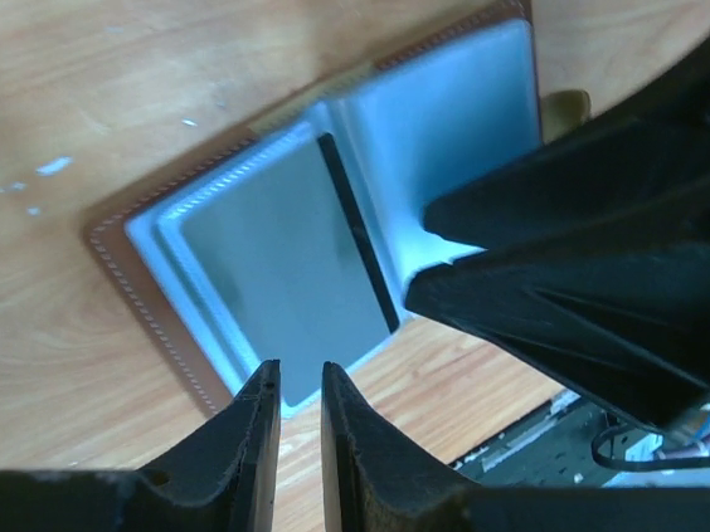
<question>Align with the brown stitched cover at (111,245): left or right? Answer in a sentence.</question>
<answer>In this image, the brown stitched cover at (111,245) sits on the gripper's left.</answer>
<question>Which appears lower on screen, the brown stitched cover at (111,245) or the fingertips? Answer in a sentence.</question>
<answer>In the image, the fingertips appear lower than the brown stitched cover at (111,245).</answer>
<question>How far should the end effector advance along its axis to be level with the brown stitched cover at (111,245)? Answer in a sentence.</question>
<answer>Along the gripper's pointing direction, the brown stitched cover at (111,245) lies ahead of the fingertips by 3.2 centimetres.</answer>
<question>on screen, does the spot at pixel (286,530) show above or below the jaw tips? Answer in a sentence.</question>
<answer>In the frame, the spot at pixel (286,530) is below the jaw tips.</answer>
